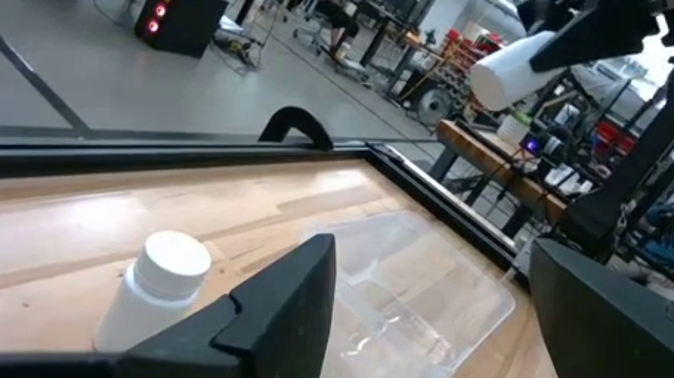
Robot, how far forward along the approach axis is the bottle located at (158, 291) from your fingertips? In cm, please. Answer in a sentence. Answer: Projected onto the approach axis, the distance from the fingertips to the bottle located at (158, 291) comes to 11.8 cm.
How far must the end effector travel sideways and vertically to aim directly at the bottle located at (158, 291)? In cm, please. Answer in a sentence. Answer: In the wrist camera view, aligning the jaws with the bottle located at (158, 291) takes a move of 13.5 cm to the left and 8.5 cm down.
